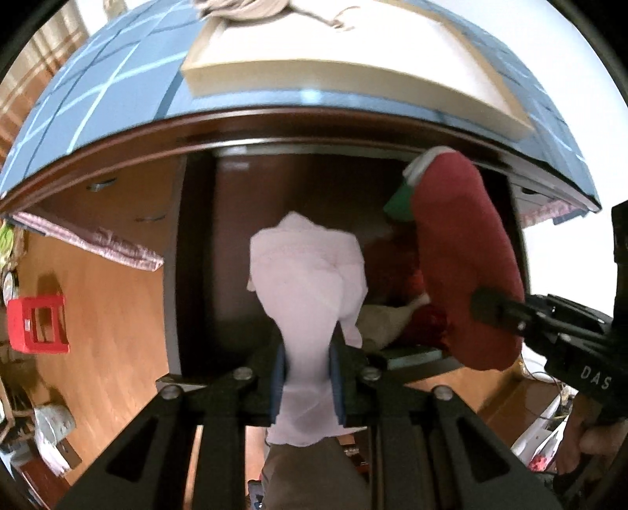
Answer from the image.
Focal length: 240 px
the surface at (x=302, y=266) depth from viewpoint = 5.1 inches
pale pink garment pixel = (x=310, y=271)
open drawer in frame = yes
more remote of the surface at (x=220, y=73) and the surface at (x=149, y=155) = the surface at (x=149, y=155)
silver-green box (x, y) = not in view
